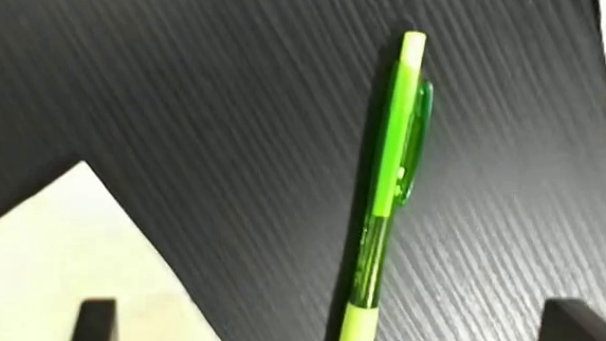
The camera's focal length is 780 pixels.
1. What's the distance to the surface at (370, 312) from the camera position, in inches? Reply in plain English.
From the lens, the surface at (370, 312) is about 10.2 inches away.
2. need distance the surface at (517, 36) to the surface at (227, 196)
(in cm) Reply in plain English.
The real-world distance between the surface at (517, 36) and the surface at (227, 196) is approximately 10.1 centimetres.
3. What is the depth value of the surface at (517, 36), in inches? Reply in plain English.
From where the picture was taken, the surface at (517, 36) is about 10.1 inches away.
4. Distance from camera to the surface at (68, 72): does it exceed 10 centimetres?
yes
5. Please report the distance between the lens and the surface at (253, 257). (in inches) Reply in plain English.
The distance from the camera to the surface at (253, 257) is 10.2 inches.
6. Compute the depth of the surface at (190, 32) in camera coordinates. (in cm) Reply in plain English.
From where the picture was taken, the surface at (190, 32) is about 23.8 centimetres away.
